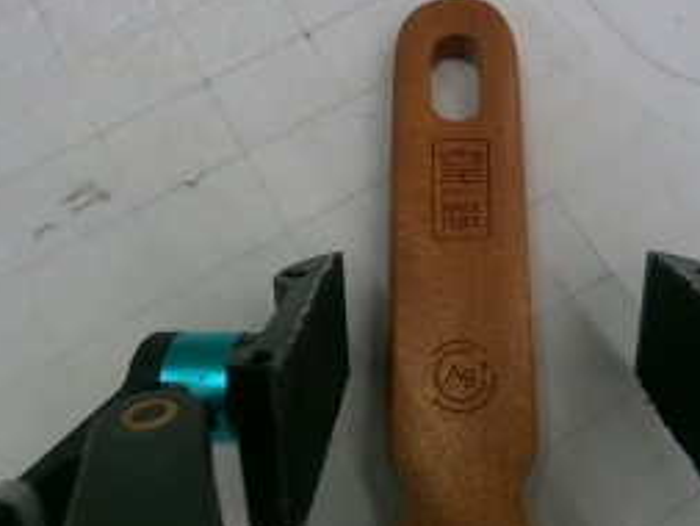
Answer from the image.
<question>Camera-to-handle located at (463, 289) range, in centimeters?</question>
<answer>10.2 cm</answer>
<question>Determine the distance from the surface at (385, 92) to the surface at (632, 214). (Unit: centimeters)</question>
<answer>5.6 cm</answer>
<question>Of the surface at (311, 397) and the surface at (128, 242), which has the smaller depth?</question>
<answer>the surface at (311, 397)</answer>
